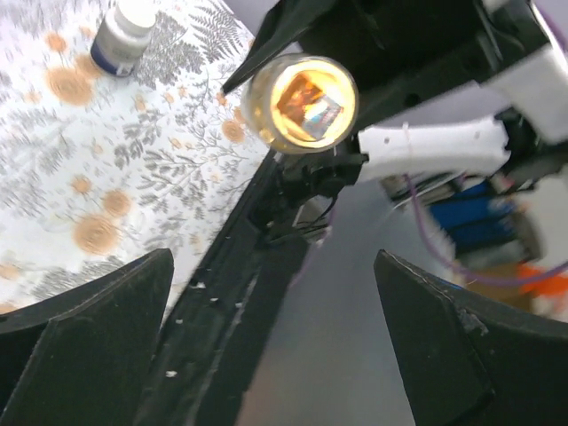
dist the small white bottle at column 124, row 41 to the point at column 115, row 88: 65 millimetres
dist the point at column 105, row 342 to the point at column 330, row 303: 486 millimetres
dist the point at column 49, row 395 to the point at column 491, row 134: 524 millimetres
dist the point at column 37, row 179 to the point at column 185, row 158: 170 millimetres
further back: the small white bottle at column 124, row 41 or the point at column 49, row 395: the small white bottle at column 124, row 41
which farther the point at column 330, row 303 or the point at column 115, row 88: the point at column 330, row 303
